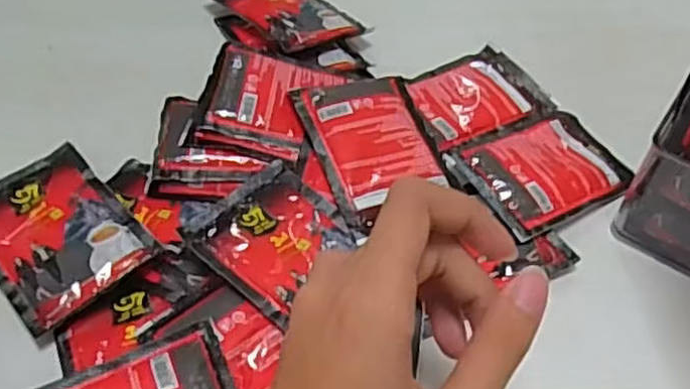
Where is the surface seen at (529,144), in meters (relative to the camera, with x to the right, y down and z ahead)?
(0.104, -0.028, 0.401)

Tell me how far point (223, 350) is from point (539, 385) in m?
0.141

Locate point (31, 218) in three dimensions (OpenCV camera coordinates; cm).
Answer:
(-15.5, 1.2, 35.4)

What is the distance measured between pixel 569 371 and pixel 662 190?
0.100 m

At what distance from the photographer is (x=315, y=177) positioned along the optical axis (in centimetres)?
36.5

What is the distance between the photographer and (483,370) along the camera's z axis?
0.748 ft

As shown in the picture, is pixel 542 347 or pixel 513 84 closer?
pixel 542 347

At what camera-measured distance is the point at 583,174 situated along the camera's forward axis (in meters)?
0.394

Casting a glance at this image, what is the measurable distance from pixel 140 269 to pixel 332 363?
0.155 meters

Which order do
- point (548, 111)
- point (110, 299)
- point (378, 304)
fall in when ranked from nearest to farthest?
point (378, 304) < point (110, 299) < point (548, 111)

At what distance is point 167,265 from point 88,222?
46 mm

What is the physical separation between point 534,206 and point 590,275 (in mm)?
45

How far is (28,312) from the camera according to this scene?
1.061ft

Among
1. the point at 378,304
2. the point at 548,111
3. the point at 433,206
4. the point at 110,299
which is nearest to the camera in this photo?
the point at 378,304

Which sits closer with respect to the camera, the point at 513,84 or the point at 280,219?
the point at 280,219

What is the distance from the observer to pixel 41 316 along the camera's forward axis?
1.052 ft

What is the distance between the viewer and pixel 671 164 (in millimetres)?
334

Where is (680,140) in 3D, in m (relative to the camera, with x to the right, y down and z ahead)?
(0.154, -0.025, 0.327)

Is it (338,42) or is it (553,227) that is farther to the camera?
(338,42)

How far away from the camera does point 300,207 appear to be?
352 mm

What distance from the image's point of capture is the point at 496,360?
0.230m

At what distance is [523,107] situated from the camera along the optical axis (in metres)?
0.433

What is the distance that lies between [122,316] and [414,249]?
0.526ft
